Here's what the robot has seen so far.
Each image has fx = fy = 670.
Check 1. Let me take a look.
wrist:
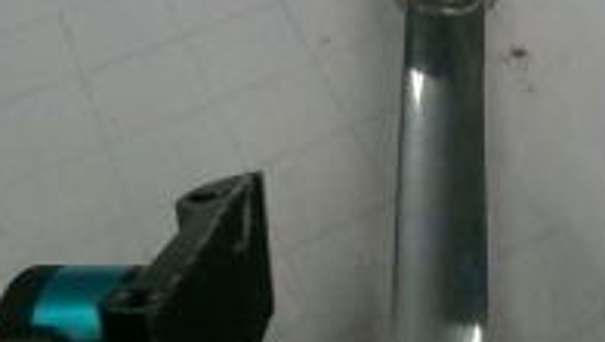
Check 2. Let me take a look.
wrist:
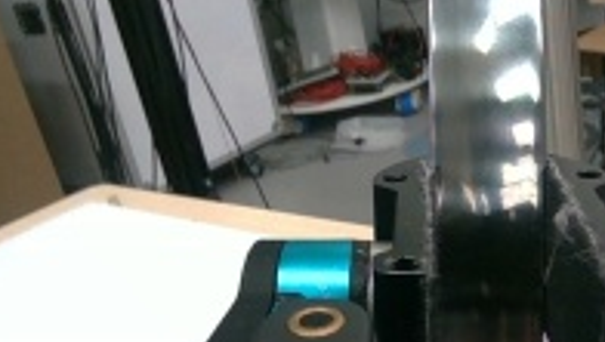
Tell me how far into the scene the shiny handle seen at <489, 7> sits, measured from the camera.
3.5 inches
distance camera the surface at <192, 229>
26.9 inches
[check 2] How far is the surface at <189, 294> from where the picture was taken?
21.9 inches
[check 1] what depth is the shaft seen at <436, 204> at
4.6 inches
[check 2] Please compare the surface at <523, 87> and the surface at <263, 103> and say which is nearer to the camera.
the surface at <523, 87>
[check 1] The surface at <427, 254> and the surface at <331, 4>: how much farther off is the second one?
1.8 inches
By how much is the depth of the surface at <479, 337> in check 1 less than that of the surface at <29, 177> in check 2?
80.2 inches
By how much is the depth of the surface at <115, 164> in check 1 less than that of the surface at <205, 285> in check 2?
16.5 inches
